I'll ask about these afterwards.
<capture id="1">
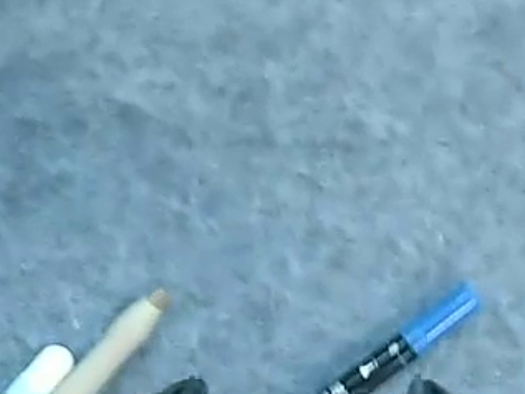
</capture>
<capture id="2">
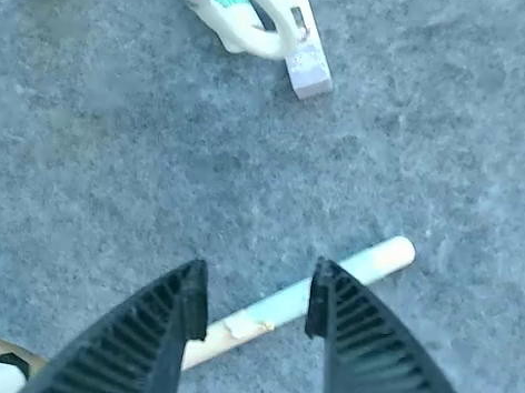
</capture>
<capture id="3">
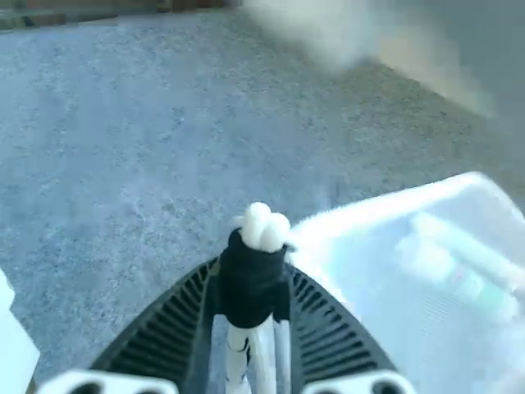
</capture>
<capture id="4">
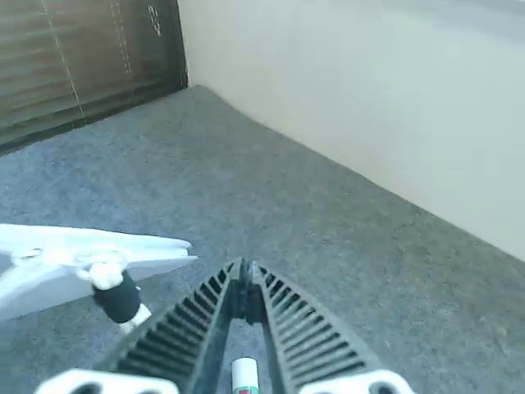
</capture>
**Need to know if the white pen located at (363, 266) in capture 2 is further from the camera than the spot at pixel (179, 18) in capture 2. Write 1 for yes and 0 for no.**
0

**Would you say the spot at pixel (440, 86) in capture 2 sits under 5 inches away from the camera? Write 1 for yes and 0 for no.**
0

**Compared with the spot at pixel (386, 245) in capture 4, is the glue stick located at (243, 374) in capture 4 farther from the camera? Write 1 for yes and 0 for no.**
0

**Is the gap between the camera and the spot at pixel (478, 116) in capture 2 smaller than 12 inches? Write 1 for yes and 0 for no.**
1

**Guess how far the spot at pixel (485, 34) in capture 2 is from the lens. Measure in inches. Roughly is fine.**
It's 8 inches away.

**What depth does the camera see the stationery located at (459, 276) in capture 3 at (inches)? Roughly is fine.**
About 11 inches.

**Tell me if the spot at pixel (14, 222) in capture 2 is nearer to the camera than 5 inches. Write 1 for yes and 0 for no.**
0

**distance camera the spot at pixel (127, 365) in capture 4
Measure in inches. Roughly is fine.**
It's about 3 inches away.

